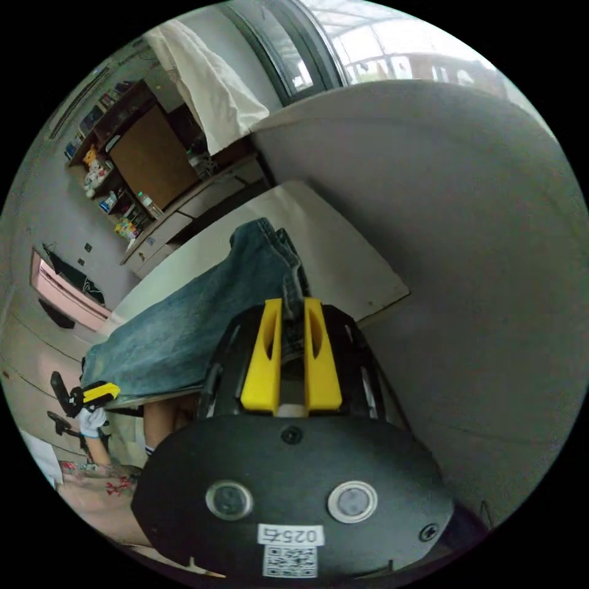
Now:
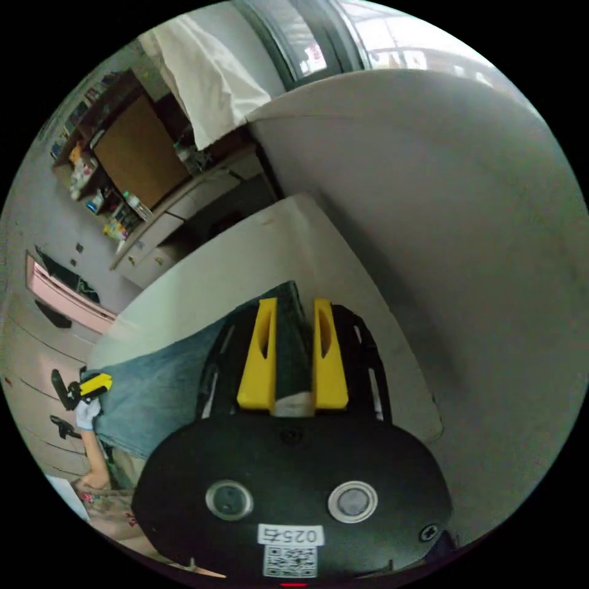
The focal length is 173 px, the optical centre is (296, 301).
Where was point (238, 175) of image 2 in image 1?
[243, 179]
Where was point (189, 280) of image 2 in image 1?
[209, 241]
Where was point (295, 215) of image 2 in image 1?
[289, 193]
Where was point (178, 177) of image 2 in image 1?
[189, 181]
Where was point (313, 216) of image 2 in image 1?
[301, 192]
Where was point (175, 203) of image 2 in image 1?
[185, 203]
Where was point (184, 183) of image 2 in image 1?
[194, 185]
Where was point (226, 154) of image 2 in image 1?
[231, 161]
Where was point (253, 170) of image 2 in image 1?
[255, 175]
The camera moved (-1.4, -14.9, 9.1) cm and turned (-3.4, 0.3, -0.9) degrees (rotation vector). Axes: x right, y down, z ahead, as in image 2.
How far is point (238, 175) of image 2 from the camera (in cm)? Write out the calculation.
Same point in image 1: (243, 179)
Lens distortion: too large to triangulate
Depth by eye ≈ 85.0 cm
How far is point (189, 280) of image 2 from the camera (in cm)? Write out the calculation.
Same point in image 1: (209, 241)
Lens distortion: too large to triangulate
Depth by eye ≈ 31.8 cm
